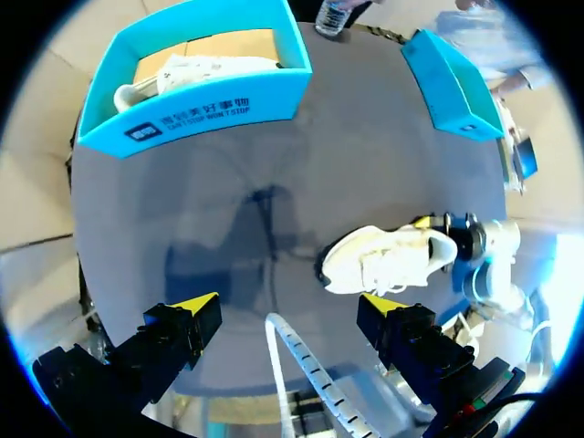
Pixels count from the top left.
Q1. In this image, is pixel 372,377 over 29 cm away from the camera?
a) No
b) Yes
A1. b

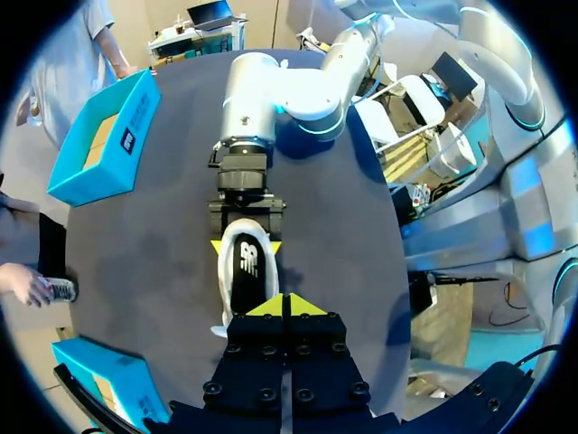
Q2. In this image, is pixel 317,222 over 30 cm away from the camera?
a) Yes
b) No
A2. a

